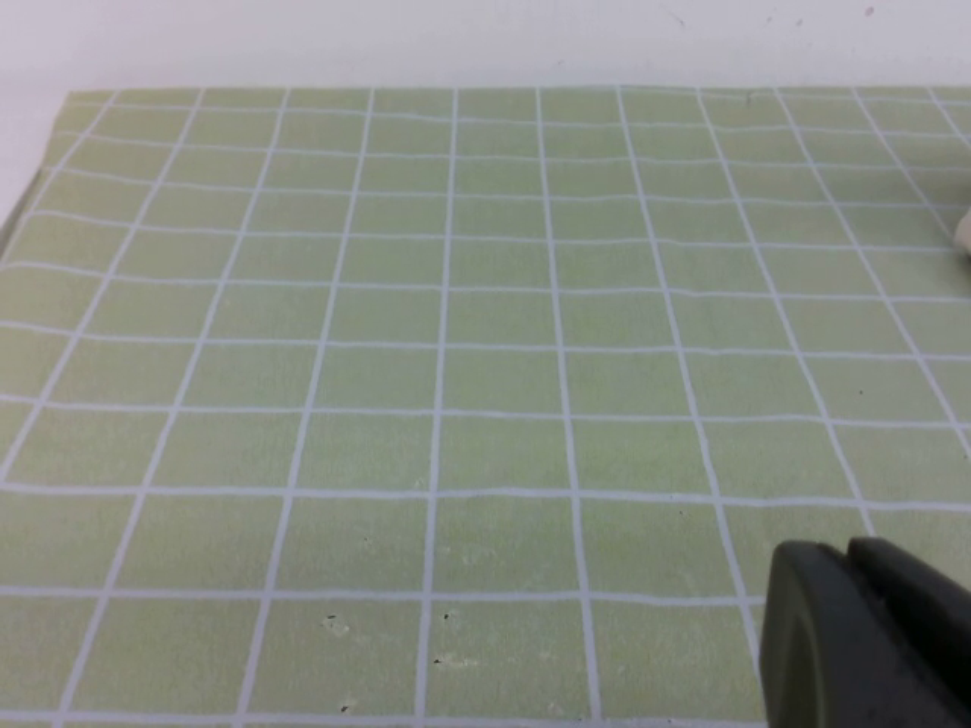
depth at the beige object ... 44.3 cm
